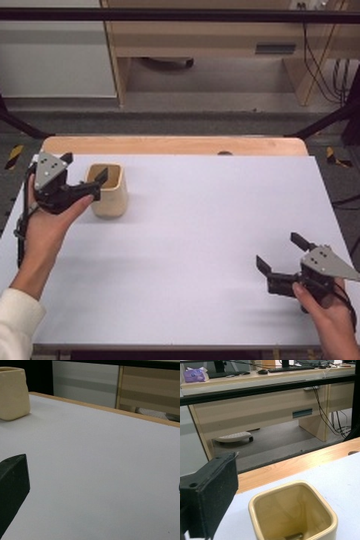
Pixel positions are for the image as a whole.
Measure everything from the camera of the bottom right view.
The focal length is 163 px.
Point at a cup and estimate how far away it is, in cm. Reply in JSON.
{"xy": [294, 515], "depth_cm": 23.8}
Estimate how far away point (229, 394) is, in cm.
92.5
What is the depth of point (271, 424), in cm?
150.4
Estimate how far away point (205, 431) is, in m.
1.274
